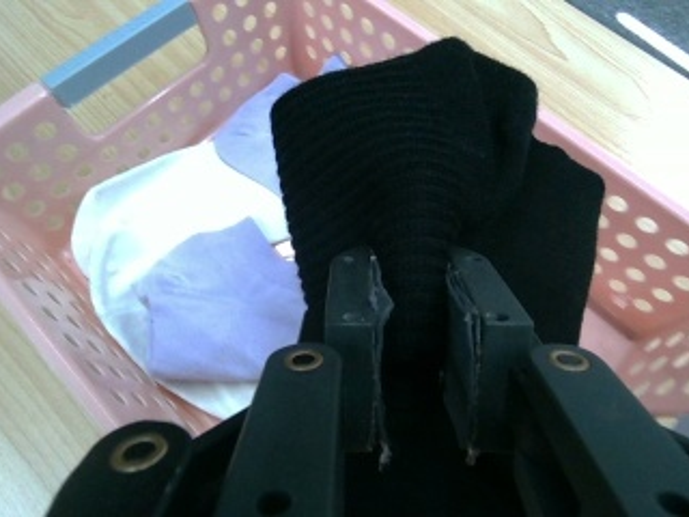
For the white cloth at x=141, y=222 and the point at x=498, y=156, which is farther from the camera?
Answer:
That's the white cloth at x=141, y=222.
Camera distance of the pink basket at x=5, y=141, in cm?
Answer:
Depth: 21.1 centimetres.
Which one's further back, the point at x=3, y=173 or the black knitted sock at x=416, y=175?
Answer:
I think the point at x=3, y=173.
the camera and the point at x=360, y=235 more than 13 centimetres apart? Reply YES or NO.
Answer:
NO
